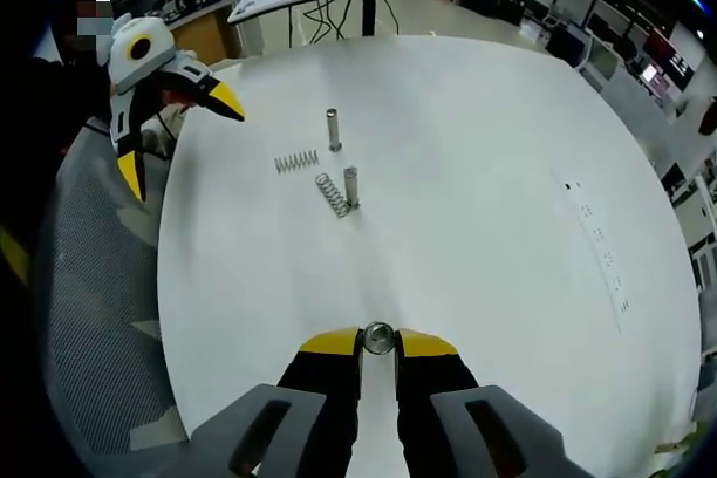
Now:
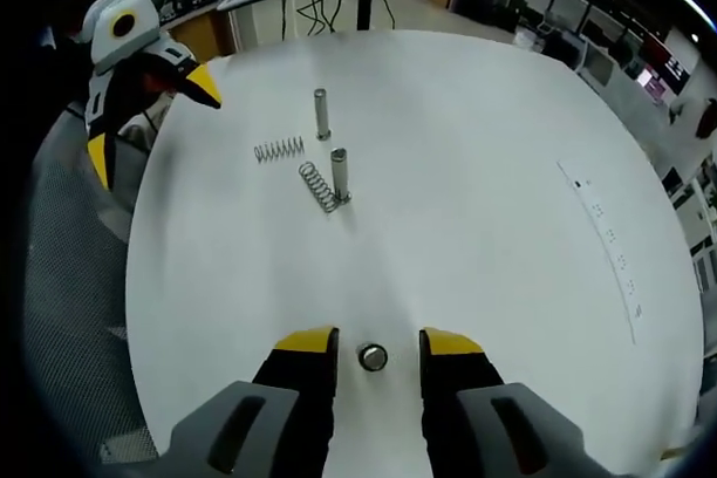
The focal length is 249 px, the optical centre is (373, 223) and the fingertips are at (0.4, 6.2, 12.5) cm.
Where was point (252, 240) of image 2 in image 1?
[275, 244]
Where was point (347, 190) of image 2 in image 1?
[357, 198]
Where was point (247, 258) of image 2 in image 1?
[272, 260]
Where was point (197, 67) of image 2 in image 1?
[218, 84]
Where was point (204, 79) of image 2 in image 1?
[226, 94]
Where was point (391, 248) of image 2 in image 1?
[395, 250]
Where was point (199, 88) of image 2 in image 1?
[222, 103]
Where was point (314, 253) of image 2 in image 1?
[330, 255]
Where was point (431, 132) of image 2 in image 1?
[432, 144]
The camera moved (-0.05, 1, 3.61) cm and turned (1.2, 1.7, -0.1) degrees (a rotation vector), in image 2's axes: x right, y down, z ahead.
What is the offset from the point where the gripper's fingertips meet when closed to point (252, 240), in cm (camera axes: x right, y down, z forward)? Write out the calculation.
In image 1: (275, 244)
Lens distortion: too large to triangulate
Depth ≈ 19.8 cm
Right of the camera ≈ -10.6 cm
Down from the camera ≈ 1.5 cm
Offset = (right, down, depth) - fingertips = (-10.6, 1.5, 19.8) - (0.4, 6.2, 12.5) = (-11.0, -4.7, 7.3) cm
Between the fingers? no
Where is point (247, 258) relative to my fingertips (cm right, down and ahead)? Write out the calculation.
In image 1: (272, 260)
Lens distortion: too large to triangulate
Depth ≈ 19.1 cm
Right of the camera ≈ -10.7 cm
Down from the camera ≈ 2.9 cm
Offset = (right, down, depth) - fingertips = (-10.7, 2.9, 19.1) - (0.4, 6.2, 12.5) = (-11.1, -3.3, 6.6) cm
Between the fingers? no
